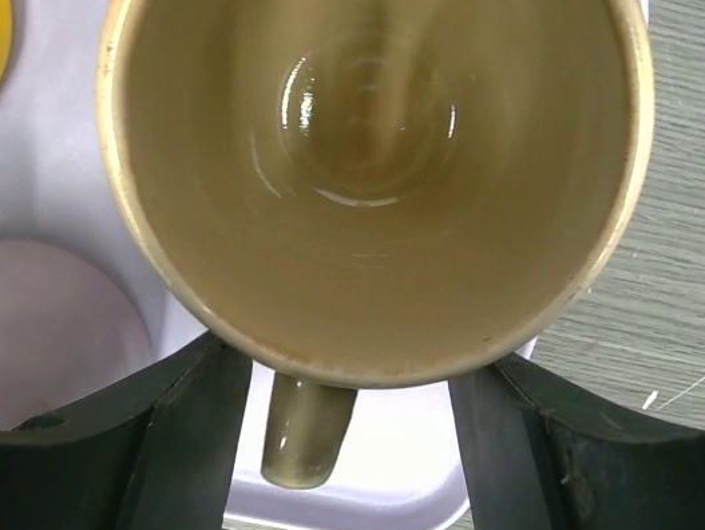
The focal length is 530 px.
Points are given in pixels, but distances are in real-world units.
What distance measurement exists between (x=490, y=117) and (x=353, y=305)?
0.057 metres

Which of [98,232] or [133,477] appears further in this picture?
[98,232]

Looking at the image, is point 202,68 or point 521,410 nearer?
point 521,410

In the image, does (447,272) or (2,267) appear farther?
(2,267)

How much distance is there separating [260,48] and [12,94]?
3.55 inches

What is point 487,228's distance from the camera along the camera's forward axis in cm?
11.6

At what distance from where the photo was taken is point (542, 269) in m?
0.095

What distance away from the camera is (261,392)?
194 mm

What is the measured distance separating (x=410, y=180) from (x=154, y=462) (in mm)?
103

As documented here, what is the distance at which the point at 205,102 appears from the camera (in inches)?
4.27

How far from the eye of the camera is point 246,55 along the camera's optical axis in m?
0.121

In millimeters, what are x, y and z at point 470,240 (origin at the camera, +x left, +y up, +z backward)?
(-27, 6, -119)

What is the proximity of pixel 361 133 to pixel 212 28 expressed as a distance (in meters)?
0.061

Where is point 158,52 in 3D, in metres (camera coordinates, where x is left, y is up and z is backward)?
(0.032, 0.034, -0.085)

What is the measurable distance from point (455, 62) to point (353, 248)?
2.10 inches

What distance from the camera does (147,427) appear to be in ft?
0.252

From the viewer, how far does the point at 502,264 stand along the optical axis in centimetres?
10.5

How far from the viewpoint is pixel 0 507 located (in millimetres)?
50

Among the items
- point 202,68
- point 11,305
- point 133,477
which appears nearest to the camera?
point 133,477

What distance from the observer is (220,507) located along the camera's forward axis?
115mm

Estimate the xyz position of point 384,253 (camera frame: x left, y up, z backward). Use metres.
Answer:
(-0.008, 0.003, -0.131)

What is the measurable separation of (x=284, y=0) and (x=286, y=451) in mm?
102

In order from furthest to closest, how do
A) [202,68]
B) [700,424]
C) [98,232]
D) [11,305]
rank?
[700,424], [98,232], [11,305], [202,68]
